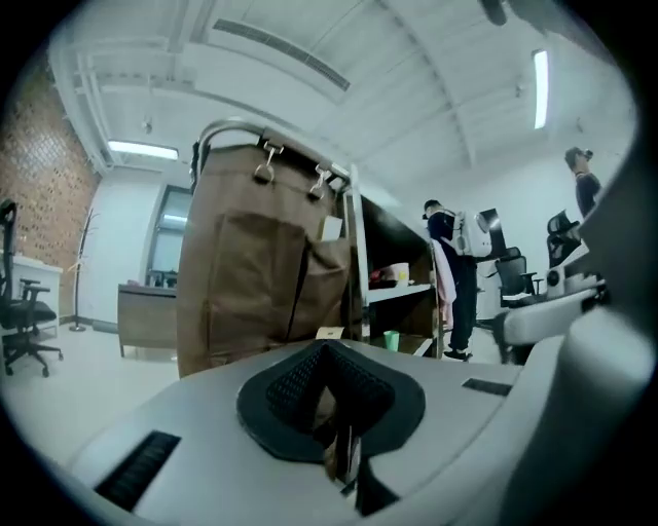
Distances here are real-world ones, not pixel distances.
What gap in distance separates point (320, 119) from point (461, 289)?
103.35 inches

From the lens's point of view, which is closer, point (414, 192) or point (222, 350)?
point (222, 350)

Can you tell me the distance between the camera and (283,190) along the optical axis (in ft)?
0.81

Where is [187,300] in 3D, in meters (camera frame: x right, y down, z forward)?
(-0.178, 0.050, 0.154)

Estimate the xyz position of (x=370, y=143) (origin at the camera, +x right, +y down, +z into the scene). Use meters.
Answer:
(0.745, -2.065, 2.263)

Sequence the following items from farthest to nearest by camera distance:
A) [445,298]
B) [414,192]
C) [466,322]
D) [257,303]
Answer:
[414,192]
[466,322]
[445,298]
[257,303]

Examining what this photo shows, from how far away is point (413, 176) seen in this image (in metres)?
3.15

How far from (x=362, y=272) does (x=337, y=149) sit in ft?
9.66

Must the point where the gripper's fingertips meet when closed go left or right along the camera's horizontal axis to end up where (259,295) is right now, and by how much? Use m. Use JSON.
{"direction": "left", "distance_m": 0.097}

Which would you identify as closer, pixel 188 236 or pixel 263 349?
pixel 188 236

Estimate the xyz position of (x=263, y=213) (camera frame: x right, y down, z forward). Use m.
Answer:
(-0.099, -0.075, 0.224)

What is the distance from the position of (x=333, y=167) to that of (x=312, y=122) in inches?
86.19

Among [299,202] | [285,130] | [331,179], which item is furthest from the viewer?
[285,130]

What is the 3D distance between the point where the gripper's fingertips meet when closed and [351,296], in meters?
0.20

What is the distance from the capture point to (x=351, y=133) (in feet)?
6.76

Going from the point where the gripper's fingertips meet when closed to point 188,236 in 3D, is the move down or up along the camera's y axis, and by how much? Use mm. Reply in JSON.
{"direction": "up", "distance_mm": 87}

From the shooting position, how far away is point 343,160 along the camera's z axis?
8.473 ft

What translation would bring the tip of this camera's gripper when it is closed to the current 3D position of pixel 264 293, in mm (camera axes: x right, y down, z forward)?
(-91, -11, 85)

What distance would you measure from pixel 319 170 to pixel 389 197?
0.30 metres

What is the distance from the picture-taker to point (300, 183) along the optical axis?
0.27 m

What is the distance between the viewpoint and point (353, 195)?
33.2cm

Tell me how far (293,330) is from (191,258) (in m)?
0.18

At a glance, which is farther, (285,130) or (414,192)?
(414,192)

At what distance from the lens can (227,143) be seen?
207 millimetres

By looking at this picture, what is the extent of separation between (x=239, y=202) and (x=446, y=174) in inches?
181.47

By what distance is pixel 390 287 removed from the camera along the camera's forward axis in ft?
1.82

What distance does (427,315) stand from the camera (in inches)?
32.30
